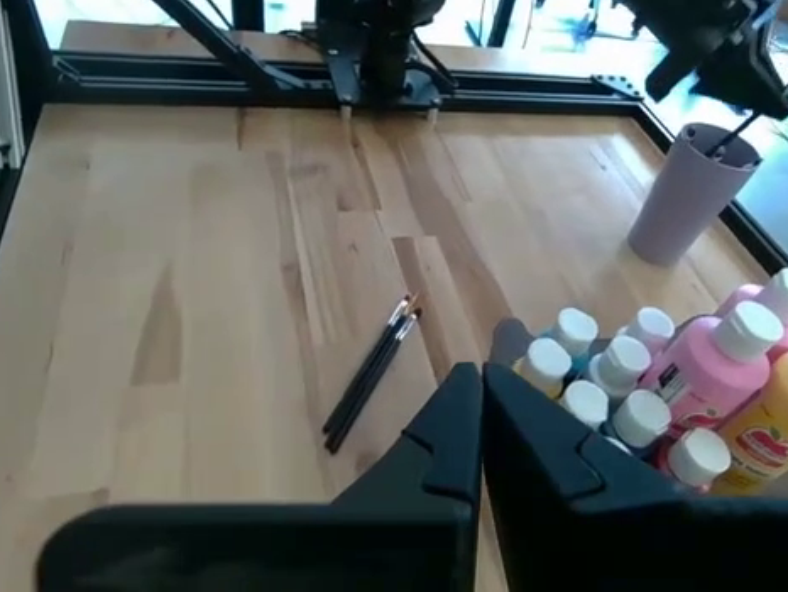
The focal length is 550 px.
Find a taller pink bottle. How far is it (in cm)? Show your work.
Position in the image: (707, 372)
Edges: (670, 410), (769, 311)
Span in pixels = √((769 − 670)² + (410 − 311)²) = 140 px
Actual span ≈ 7.7 cm
Distance = focal length × actual span / span in pixels = 550 × 7.7 / 140 = 30.2 cm
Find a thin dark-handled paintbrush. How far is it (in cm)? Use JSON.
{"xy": [335, 438], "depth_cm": 37.2}
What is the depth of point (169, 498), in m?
0.328
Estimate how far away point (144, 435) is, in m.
0.350
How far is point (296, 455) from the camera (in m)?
0.361
